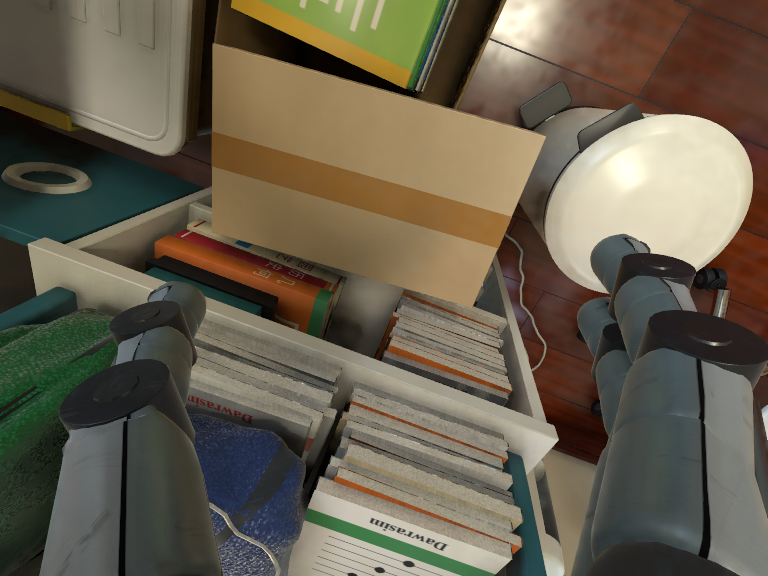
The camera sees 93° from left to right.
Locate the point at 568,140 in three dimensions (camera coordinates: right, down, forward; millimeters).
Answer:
(282, -226, 560)

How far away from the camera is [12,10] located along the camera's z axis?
486mm

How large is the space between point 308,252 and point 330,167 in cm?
12.7

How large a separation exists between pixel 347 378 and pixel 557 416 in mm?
978

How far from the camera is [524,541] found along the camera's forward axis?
34.6 cm

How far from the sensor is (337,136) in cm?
45.1

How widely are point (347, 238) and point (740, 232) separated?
907 mm

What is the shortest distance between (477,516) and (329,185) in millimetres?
405

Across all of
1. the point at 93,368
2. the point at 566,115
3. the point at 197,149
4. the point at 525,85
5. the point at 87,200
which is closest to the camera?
the point at 93,368

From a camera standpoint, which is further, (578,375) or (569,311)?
(578,375)

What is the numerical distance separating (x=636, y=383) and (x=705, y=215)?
55.5 centimetres

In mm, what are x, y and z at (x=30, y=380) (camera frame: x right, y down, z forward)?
(-289, 76, 299)

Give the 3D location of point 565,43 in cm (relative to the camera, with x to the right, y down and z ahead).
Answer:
(35.3, -47.6, 71.2)

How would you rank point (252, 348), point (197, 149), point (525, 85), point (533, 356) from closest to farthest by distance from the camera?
point (252, 348) → point (525, 85) → point (197, 149) → point (533, 356)

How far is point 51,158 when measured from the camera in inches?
23.22

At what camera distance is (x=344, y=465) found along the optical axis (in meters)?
0.333

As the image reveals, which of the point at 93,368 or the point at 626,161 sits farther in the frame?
the point at 626,161

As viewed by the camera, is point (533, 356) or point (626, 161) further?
point (533, 356)

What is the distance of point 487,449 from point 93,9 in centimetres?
72.8

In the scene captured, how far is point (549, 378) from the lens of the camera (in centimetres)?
108.5

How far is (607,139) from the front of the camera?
1.520ft

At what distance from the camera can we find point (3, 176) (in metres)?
0.499

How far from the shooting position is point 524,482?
1.321 ft
